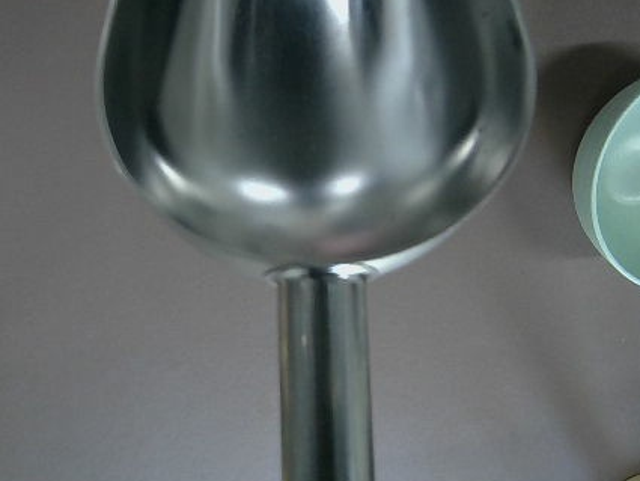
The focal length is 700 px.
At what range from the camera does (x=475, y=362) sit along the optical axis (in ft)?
1.57

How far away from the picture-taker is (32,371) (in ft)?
1.35

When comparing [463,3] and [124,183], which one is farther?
[124,183]

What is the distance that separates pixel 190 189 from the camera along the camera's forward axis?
111 millimetres

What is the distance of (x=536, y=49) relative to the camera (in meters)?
0.42

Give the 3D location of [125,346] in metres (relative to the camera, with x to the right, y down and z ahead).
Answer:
(-0.119, 0.065, 0.420)

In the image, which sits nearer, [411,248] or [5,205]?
[411,248]

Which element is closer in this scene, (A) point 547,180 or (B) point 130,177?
(B) point 130,177

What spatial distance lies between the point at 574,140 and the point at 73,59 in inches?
12.01

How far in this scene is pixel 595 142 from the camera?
0.40m

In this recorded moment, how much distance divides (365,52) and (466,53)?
1.8cm

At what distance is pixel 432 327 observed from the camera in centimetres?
46.3

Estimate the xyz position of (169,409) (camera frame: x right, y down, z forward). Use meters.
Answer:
(-0.096, 0.107, 0.439)

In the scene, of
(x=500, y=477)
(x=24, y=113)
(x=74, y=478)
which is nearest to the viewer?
(x=24, y=113)

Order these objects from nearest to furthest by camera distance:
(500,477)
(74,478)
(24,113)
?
1. (24,113)
2. (74,478)
3. (500,477)

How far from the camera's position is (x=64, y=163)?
0.38m

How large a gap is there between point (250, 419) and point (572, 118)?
27.8 centimetres

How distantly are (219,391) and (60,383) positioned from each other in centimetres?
9.8

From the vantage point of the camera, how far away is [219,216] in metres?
0.11

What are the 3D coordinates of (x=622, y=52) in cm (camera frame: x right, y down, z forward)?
(18.4, -11.5, 43.7)

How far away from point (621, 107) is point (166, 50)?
1.130ft

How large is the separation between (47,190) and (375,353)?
0.23 metres

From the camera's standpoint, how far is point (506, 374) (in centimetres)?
48.6
